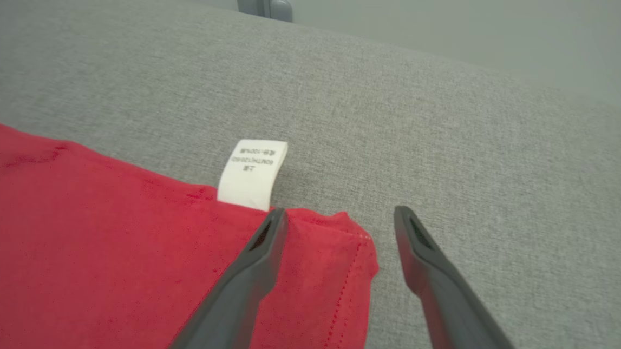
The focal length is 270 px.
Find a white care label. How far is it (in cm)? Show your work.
Location: (253, 173)
Endpoints: (240, 205), (261, 139)
Size in the image = sqrt((261 - 240)^2 + (205 - 139)^2) = 69 px
Real size ≈ 3.2 cm
Distance from the camera = focal length * real size / size in the image = 270 * 3.2 / 69 = 12.5 cm
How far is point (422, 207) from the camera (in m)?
0.15
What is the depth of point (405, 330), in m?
0.12
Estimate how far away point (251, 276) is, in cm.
7.7
